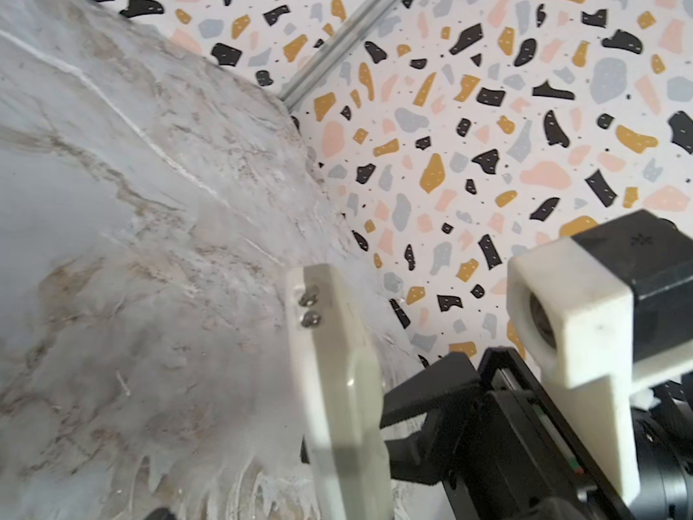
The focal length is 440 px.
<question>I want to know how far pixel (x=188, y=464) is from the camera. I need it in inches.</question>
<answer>~11.9 in</answer>
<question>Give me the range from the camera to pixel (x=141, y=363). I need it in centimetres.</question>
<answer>~31.5 cm</answer>
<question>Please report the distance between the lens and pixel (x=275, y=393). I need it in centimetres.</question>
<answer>~40.3 cm</answer>
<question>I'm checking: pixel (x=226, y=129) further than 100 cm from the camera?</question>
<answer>no</answer>
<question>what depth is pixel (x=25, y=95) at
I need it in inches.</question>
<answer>~14.3 in</answer>
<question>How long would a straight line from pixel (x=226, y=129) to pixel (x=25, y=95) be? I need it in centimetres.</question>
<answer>~25.3 cm</answer>
